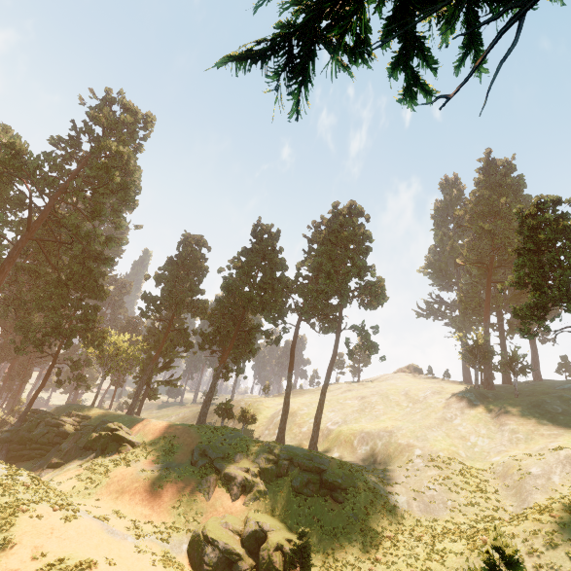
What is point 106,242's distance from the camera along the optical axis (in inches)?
1789

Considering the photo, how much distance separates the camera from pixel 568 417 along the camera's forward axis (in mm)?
35316

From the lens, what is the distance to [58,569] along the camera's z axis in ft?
53.3

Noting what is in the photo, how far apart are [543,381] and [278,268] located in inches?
2028

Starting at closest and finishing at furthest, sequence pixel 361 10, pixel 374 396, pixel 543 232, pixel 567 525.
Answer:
pixel 361 10, pixel 567 525, pixel 543 232, pixel 374 396

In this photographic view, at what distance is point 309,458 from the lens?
28353 millimetres

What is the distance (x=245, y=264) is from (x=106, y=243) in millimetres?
20219

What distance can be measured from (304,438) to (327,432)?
10.9ft

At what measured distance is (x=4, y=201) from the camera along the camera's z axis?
46.2 m

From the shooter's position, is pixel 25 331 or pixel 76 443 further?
pixel 25 331

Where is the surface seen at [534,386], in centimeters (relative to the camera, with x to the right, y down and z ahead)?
(4129, 1677, 4978)

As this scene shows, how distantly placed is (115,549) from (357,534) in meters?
16.9

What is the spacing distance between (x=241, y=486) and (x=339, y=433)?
1821 centimetres

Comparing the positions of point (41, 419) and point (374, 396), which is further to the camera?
point (374, 396)

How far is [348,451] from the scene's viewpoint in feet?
125

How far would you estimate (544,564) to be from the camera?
16.4 meters

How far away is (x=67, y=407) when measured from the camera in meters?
46.3

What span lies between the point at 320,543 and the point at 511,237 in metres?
57.4

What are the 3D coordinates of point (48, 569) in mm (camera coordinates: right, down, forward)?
(-12086, 14541, 16136)

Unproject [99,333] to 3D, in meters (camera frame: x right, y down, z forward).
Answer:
(-24.62, 6.40, 42.28)

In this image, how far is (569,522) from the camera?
707 inches

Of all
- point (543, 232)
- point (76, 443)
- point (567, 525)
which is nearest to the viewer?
point (567, 525)

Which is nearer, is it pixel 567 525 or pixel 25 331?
pixel 567 525
